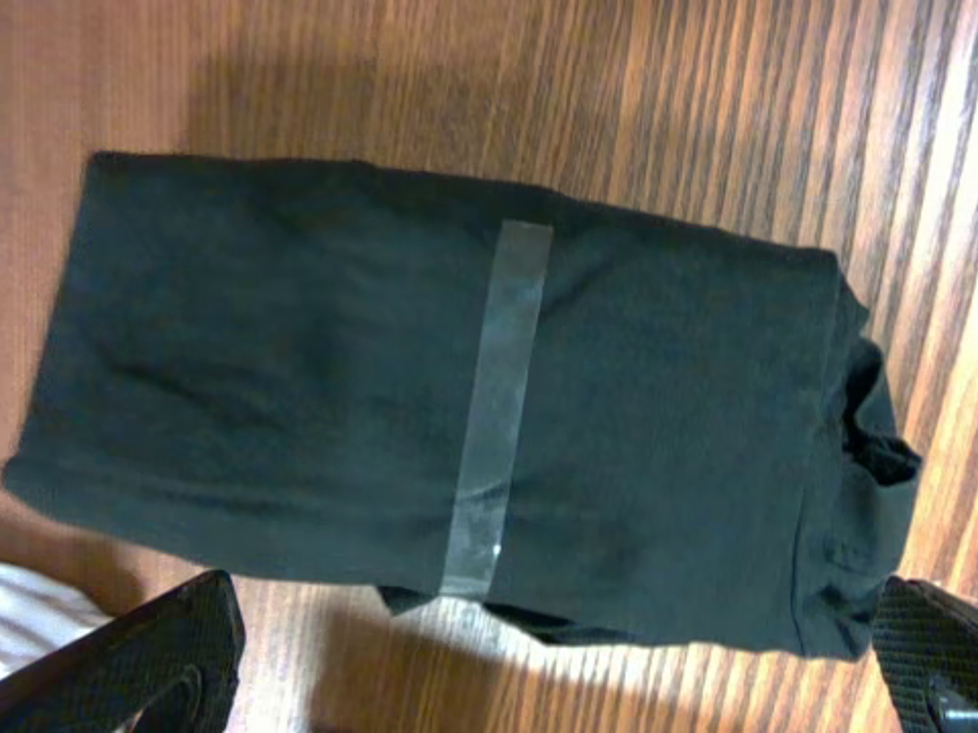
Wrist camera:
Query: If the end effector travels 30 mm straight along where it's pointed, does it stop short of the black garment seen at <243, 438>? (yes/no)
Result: yes
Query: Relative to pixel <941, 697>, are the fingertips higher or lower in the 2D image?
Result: higher
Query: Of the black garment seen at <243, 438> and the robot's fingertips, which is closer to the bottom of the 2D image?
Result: the robot's fingertips
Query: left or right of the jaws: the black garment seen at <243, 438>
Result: left
